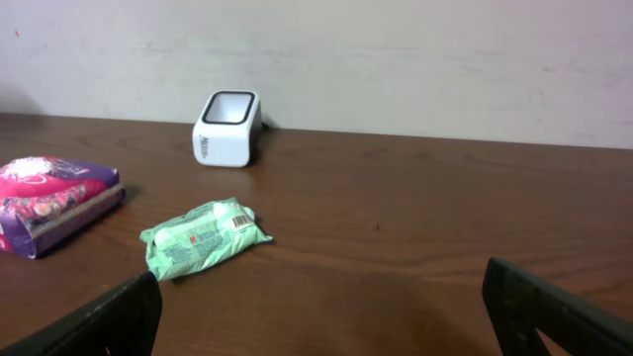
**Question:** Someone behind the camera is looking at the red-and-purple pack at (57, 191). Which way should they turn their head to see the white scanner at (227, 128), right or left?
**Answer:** Right

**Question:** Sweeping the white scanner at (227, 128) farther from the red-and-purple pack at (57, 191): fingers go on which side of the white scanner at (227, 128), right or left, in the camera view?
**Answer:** Left

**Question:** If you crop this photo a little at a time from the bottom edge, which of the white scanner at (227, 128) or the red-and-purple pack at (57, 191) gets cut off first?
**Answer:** The red-and-purple pack

